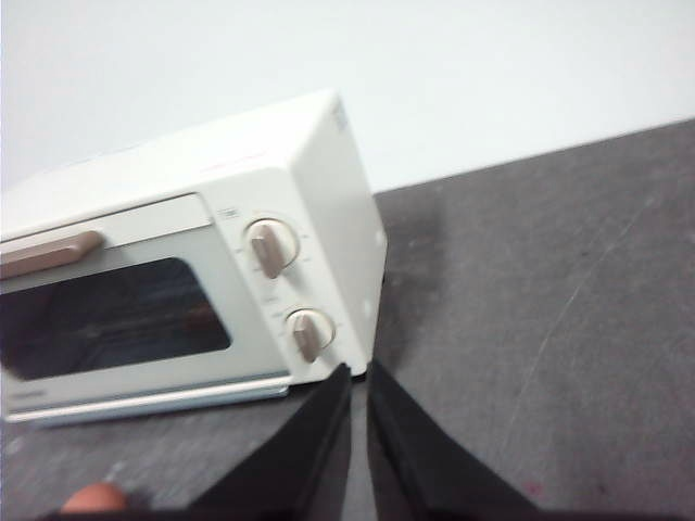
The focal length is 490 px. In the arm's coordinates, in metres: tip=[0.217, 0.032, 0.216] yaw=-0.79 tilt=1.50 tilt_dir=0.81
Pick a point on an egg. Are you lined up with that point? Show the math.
Egg: pixel (97, 498)
Going straight down, the gripper lands: below the picture
Offset right in the picture ≈ -0.236 m
Offset up in the picture ≈ 0.131 m
Picture right, in the arm's axes = (cos(yaw), sin(yaw)) = (cos(-0.79), sin(-0.79)) = (0.704, -0.710)
Picture up, in the arm's axes = (-sin(yaw), cos(yaw)) = (0.710, 0.704)
Move = offset right × picture right + offset up × picture up = -0.236 × (0.704, -0.710) + 0.131 × (0.710, 0.704) = (-0.073, 0.260) m
New position = tip + move = (0.217, 0.032) + (-0.073, 0.260) = (0.144, 0.292) m
Length of the move = √((-0.073)² + 0.260²) = 0.270 m
Lined up (within 0.02 m)? 0.270 ≥ 0.02, so no
